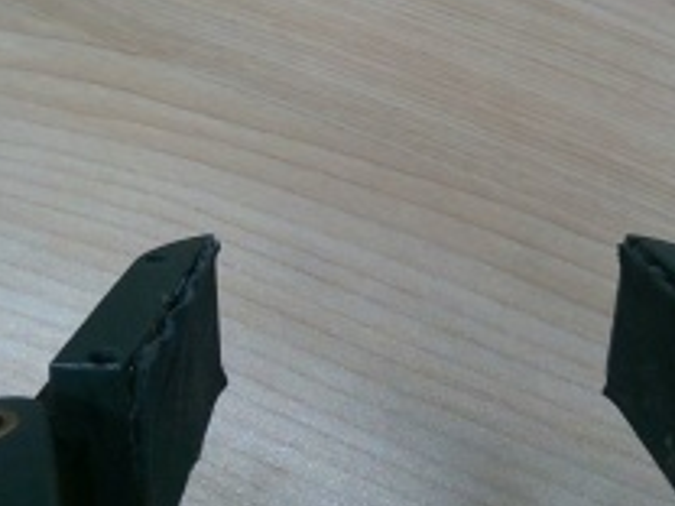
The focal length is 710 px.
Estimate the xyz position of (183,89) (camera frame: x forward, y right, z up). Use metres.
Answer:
(0.187, -0.041, 0.044)

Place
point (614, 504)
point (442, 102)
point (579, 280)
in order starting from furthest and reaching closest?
1. point (442, 102)
2. point (579, 280)
3. point (614, 504)

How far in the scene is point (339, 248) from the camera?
162 millimetres

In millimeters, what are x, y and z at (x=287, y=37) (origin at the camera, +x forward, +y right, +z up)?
(199, -14, 61)

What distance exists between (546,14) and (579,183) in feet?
0.209

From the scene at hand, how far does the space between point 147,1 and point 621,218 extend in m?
0.145

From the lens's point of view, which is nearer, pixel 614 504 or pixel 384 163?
pixel 614 504

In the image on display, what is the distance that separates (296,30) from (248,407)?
4.39 inches

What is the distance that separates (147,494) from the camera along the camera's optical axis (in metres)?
0.069

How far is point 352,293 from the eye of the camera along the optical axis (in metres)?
0.156

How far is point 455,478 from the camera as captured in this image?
0.444ft

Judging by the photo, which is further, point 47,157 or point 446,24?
point 446,24

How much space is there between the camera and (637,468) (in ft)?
0.448

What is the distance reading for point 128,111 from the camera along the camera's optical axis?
18.3cm

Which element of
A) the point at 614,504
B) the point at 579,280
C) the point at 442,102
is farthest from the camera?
the point at 442,102

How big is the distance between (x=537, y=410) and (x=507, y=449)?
11mm

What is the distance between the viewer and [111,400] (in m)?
0.065

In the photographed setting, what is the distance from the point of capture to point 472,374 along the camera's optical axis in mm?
146

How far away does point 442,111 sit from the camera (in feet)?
0.608

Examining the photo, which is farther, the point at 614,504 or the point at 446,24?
the point at 446,24

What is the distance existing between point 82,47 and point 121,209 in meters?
0.058

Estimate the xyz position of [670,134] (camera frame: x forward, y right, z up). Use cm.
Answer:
(18.3, 8.8, 3.1)

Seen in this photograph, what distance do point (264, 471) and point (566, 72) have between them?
0.441 feet
